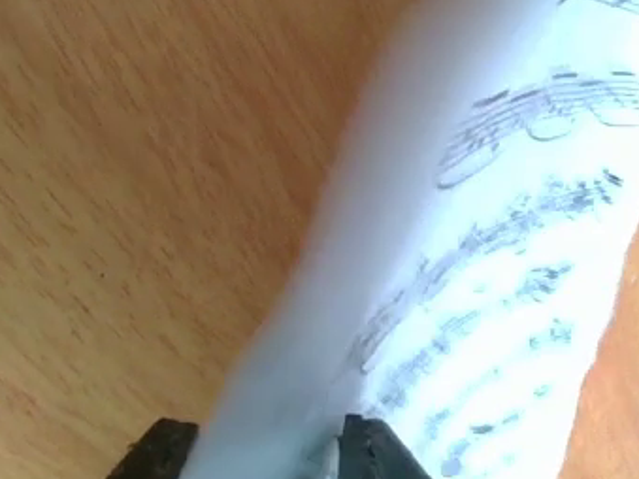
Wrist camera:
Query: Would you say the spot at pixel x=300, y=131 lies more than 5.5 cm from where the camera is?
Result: Yep
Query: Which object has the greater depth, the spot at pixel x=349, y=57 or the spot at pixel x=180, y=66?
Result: The spot at pixel x=349, y=57
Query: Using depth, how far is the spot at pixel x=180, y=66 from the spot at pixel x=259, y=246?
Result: About 3.9 cm
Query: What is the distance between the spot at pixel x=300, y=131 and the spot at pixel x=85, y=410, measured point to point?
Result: About 6.1 cm
